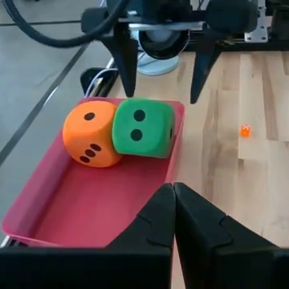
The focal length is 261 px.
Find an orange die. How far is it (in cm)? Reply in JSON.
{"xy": [91, 134], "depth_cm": 37.3}
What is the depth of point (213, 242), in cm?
6.1
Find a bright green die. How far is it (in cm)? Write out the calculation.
Position in the image: (142, 129)
Edges: (112, 123), (174, 130)
Apparent size = √((174 - 112)² + (130 - 123)²) = 62 px
Physical size ≈ 8.9 cm
Depth = focal length × physical size / apparent size = 261 × 8.9 / 62 = 37.5 cm
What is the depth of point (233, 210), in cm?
34.9
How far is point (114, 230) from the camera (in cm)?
35.4
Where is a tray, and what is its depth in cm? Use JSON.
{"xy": [91, 205], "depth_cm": 38.5}
